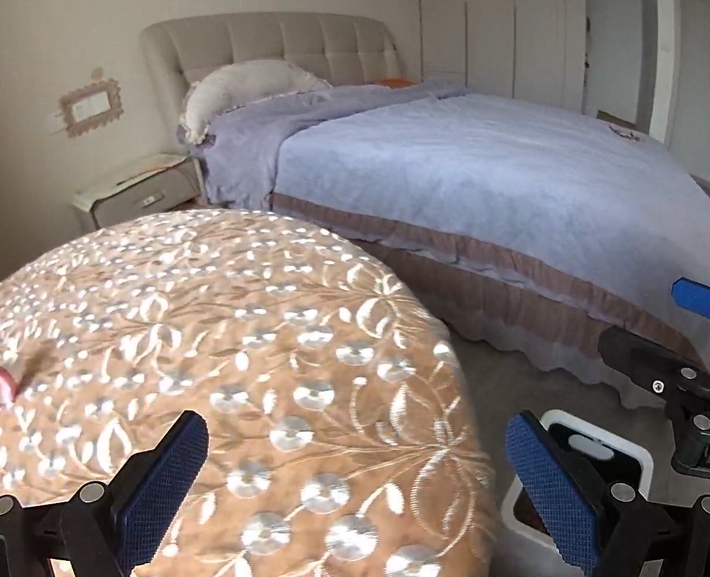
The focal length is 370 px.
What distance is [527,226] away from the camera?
712mm

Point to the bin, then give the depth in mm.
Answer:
(639, 454), 373 mm

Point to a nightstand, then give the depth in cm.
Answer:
(144, 195), 114.8 cm

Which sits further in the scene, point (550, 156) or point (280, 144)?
point (280, 144)

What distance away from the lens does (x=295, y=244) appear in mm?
385

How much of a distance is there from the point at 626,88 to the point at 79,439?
169.61 inches

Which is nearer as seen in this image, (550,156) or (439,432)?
(439,432)

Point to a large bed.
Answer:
[502, 180]

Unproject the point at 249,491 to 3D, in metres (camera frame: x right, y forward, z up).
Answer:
(-0.057, 0.171, -0.108)

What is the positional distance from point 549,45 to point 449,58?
0.95 m

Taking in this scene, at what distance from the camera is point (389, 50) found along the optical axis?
237.2cm

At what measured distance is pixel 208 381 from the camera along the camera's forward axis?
9.29 inches

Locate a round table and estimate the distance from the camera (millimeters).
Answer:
(245, 371), 244 millimeters

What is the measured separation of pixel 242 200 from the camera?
1235 millimetres

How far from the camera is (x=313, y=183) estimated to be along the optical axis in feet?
3.38

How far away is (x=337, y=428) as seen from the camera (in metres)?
0.20

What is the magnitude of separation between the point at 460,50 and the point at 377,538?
3.57m

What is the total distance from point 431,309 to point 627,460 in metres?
0.68

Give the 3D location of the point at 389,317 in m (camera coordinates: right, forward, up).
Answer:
(0.026, 0.279, -0.022)

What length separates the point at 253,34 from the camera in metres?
1.51

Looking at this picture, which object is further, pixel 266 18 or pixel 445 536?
pixel 266 18
